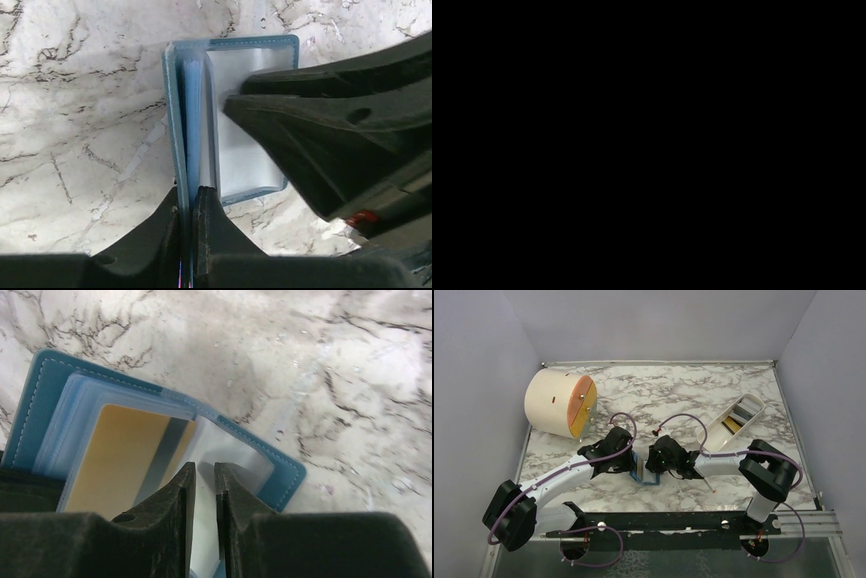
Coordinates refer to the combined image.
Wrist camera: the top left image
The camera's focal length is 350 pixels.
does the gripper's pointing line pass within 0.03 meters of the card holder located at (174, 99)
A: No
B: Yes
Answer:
A
